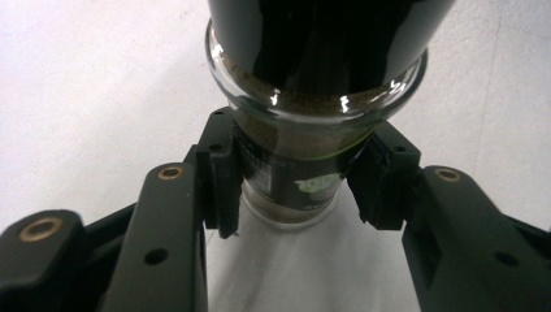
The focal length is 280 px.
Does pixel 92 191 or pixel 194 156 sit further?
pixel 92 191

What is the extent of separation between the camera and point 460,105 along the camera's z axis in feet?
0.478

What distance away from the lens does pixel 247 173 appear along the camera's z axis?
80 millimetres

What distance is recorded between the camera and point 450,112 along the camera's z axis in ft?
0.471

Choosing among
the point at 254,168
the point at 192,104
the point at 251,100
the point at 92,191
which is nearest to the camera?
the point at 251,100

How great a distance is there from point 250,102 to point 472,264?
4.3 cm

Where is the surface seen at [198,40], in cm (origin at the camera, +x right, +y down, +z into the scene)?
(-4.5, -6.7, 16.4)

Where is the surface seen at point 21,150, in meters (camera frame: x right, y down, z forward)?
(-0.118, -0.003, 0.130)

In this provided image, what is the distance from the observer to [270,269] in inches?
4.27

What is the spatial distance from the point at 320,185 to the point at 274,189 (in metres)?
0.012

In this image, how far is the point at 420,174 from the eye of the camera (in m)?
0.065

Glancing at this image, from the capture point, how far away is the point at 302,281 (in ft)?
0.349

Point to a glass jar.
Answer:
(312,98)

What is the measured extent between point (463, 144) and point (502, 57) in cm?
7.1

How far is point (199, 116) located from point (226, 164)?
0.266 feet

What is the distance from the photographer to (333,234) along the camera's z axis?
4.51 inches

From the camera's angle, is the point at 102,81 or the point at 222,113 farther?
the point at 102,81

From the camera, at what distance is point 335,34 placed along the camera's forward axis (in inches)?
1.38
